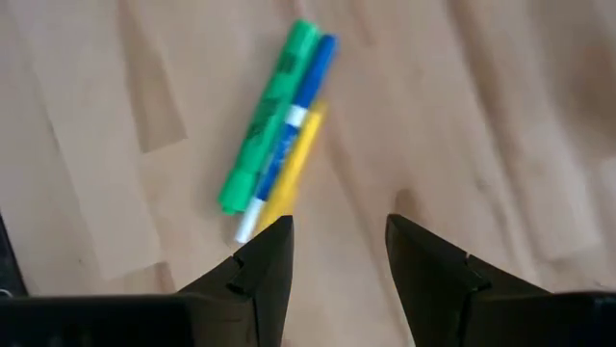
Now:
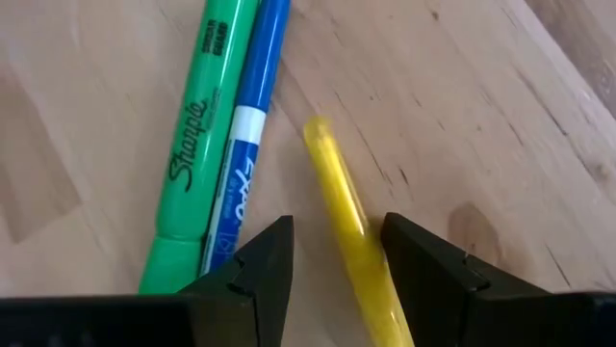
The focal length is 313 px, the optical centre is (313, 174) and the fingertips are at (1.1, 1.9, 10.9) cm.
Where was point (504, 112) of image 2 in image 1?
[438, 142]
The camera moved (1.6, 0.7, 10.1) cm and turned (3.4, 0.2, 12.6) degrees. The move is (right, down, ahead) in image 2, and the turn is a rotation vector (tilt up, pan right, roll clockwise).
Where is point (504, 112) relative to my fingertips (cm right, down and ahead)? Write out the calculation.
Match in image 1: (438, 142)
Lens distortion: small
With the camera's turn undone = (438, 142) rotated by (-3.4, -0.2, -12.6) degrees = (428, 134)
Shift in x = 428 - 504 = -76 px
Pixels from centre = 428 - 313 = 115 px
Depth = (focal length · move right - pixels from centre · move ahead) / shift = (313 · 1.6 - 115 · 10.1) / (-76) = (500.8 - 1161.5) / (-76) = -660.7 / (-76) = 8.7 cm
Right of the camera = (x - centre x) · depth / focal length = (504 - 313) · 8.7 / 313 = 5.3 cm
Down from the camera = (y - centre y) · depth / focal length = (112 - 174) · 8.7 / 313 = -1.7 cm
From the fingertips = (right, down, depth) - fingertips = (5.3, -1.7, 8.7) - (1.1, 1.9, 10.9) = (4.2, -3.6, -2.2) cm
Would closing now pinch that exact spot? no
